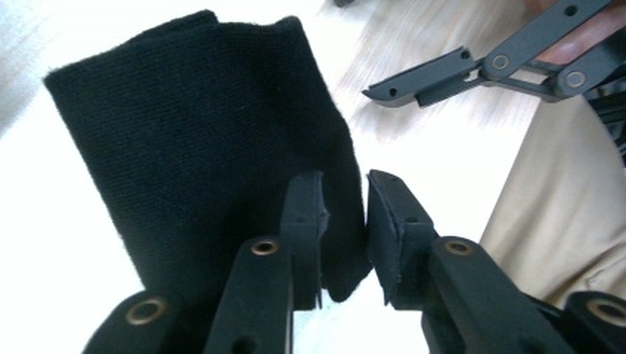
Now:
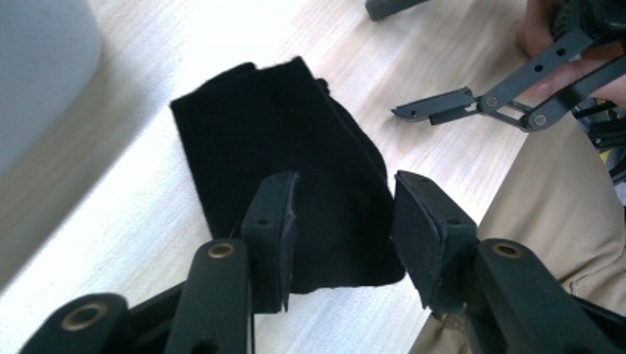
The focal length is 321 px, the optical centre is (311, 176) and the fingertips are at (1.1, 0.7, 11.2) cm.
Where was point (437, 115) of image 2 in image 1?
[426, 92]
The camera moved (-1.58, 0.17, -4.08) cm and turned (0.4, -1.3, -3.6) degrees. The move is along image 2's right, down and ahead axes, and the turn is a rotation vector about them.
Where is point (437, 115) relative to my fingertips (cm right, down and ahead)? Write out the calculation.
In image 1: (426, 92)
Lens distortion: small
With the camera's turn undone = (426, 92) rotated by (-0.4, 1.3, 3.6) degrees = (439, 101)
Disparity in y = 101 − 115 = -14 px
Pixels from centre = 101 − 176 = -75 px
Depth = (focal length × move down − pixels from centre × move ahead) / disparity = (321 × 0.17 − (-75) × (-4.08)) / (-14) = (54.57 − 306) / (-14) = -251.43 / (-14) = 18.0 cm
Right of the camera = (x − centre x) × depth / focal length = (437 − 311) × 18.0 / 321 = 7.1 cm
Down from the camera = (y − centre y) × depth / focal length = (115 − 176) × 18.0 / 321 = -3.4 cm
From the fingertips = (right, down, depth) − fingertips = (7.1, -3.4, 18.0) − (1.1, 0.7, 11.2) = (6.0, -4.1, 6.8) cm
Between the fingers? no
